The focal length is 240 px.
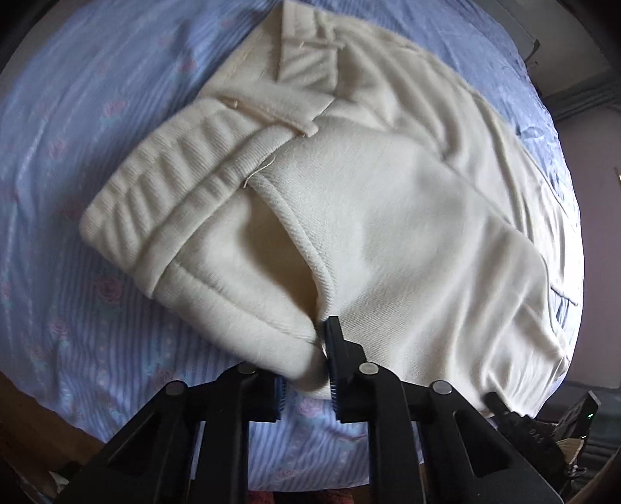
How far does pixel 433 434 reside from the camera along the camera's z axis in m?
0.048

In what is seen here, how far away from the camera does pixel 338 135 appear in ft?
0.415

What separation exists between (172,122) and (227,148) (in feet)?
0.123

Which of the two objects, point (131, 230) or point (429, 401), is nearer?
point (429, 401)

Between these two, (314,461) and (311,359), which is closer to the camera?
(311,359)

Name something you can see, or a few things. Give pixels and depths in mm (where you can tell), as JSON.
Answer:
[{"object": "cream pants", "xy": [389, 231], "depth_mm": 143}, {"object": "blue sheet", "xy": [55, 192]}]

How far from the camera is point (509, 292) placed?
18.2cm

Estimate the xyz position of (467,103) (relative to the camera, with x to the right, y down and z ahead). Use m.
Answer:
(0.184, -0.178, 0.200)

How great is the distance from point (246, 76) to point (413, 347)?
218mm

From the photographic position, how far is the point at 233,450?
4.1 cm

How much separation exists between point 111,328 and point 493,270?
0.314 m

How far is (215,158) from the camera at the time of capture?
0.102 metres

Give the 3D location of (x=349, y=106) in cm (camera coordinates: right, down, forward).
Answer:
(2.6, -9.8, 13.9)

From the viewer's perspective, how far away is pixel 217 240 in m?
0.094

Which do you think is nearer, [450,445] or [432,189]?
[450,445]

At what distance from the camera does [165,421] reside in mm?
47

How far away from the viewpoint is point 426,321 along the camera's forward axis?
0.149m

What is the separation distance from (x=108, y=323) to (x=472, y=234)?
28.6 centimetres
